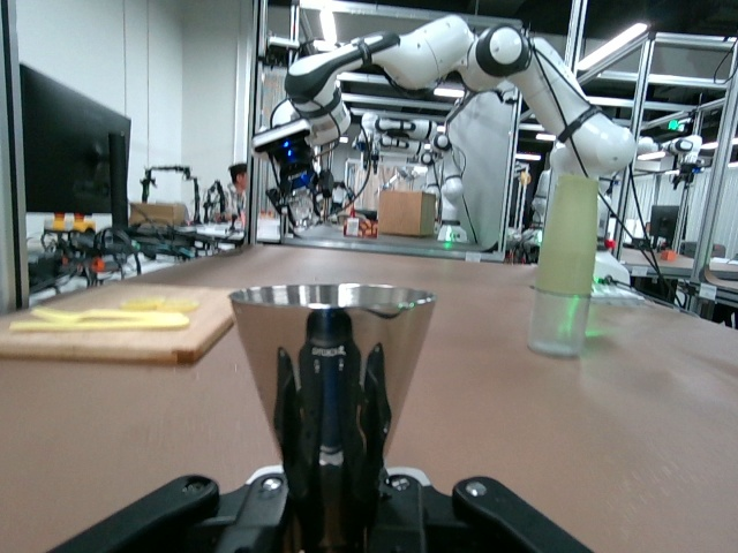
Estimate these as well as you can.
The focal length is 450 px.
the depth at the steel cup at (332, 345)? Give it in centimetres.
9 cm

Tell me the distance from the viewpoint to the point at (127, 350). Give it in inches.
18 in

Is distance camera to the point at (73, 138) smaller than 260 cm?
Yes

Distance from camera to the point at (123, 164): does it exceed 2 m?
No

